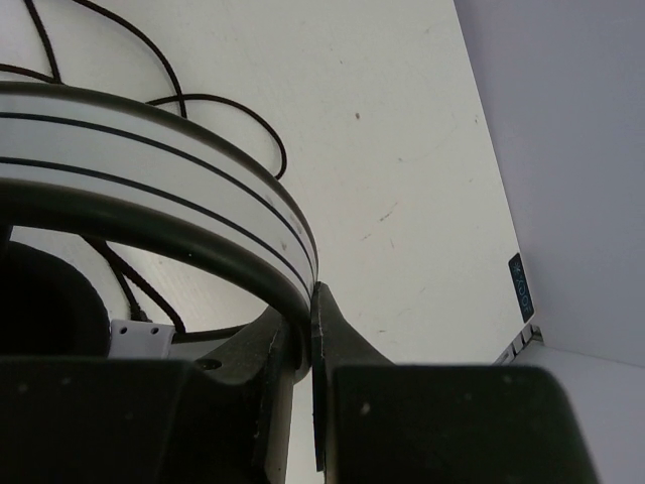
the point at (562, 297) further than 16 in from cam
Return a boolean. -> true
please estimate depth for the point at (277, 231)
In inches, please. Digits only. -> 4.1
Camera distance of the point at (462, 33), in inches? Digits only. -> 19.9
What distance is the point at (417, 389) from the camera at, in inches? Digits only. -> 1.3
